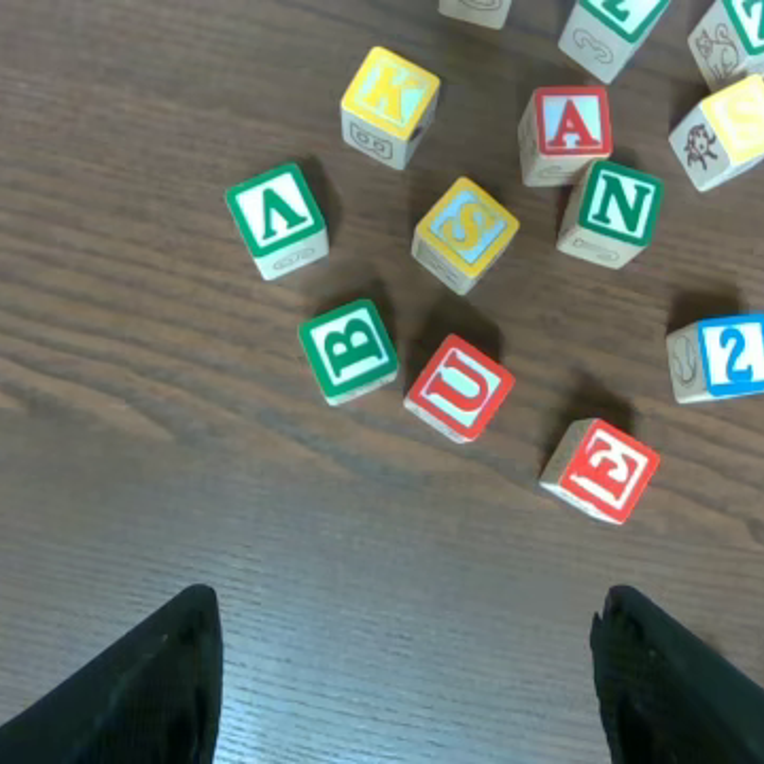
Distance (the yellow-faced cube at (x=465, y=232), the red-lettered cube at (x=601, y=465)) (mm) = 101
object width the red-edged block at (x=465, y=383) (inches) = 1.2
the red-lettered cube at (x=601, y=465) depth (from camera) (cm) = 25.5
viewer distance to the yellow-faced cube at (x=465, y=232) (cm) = 26.3
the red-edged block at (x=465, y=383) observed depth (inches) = 10.1
